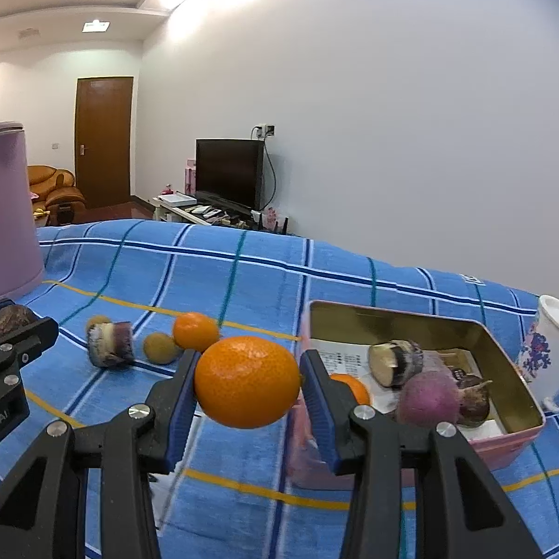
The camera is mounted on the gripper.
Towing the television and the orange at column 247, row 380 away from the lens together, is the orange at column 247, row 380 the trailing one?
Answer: yes
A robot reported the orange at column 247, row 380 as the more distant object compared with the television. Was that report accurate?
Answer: no
